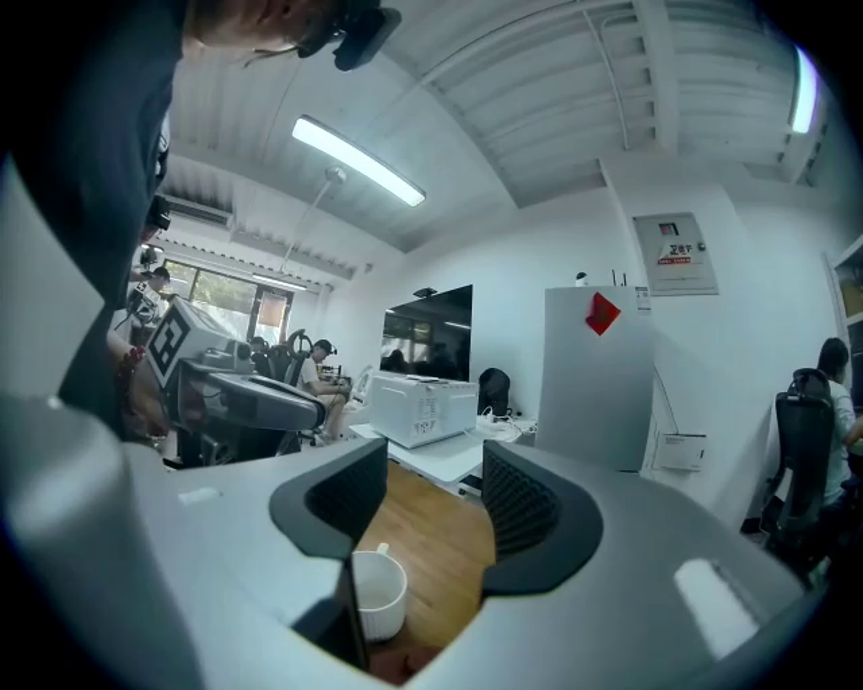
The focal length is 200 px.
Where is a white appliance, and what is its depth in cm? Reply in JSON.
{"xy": [414, 410], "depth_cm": 71.8}
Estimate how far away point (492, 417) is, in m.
1.130
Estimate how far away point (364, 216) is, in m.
2.456
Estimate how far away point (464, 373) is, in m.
1.413
